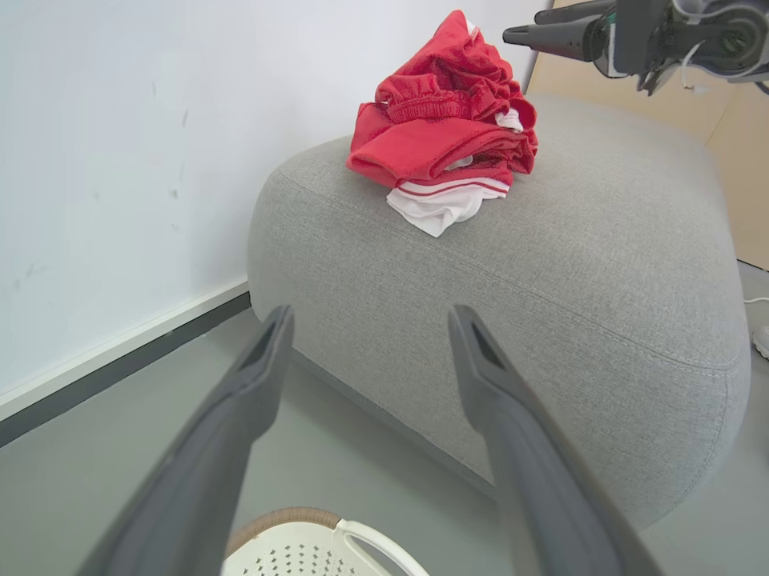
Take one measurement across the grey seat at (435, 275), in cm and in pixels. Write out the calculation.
Physical span ≈ 51.5 cm
Opposite edges: (249, 232), (749, 347)
Span in pixels = √((749 - 249)² + (347 - 232)²) = 513 px
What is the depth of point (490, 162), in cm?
40.1
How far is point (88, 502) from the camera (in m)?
0.427
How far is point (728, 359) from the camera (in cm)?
30.4
